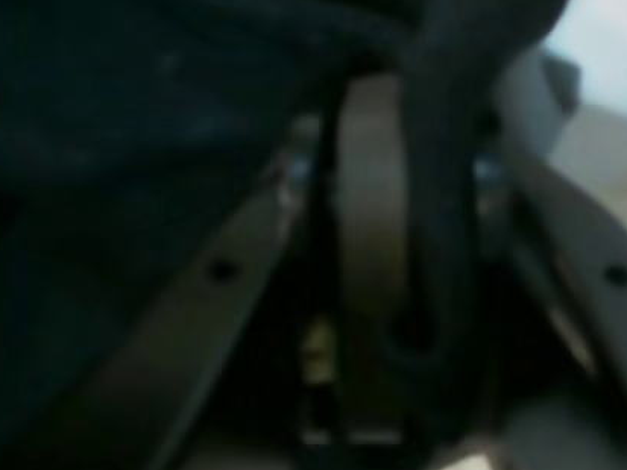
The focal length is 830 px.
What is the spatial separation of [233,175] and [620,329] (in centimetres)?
6.9

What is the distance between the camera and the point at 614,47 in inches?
3.66

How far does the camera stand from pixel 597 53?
9.3 cm

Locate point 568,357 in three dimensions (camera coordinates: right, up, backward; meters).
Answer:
(0.024, -0.011, -0.075)

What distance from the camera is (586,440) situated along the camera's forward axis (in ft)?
0.240

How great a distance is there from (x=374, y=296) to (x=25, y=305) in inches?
3.25

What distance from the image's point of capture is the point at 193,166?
0.429ft

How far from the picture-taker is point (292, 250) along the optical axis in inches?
3.56

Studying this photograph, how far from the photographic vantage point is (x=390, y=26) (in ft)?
0.353

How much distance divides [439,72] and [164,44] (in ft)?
0.167

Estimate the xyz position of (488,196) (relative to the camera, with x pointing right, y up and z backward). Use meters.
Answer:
(0.020, 0.004, -0.093)

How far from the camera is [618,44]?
0.304 feet

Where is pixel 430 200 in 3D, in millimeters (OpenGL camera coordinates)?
(14, 4, -94)

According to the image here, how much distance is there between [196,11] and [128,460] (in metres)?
0.079

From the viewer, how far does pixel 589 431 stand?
72mm

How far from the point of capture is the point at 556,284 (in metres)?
0.079

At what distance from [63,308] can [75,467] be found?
0.091 metres
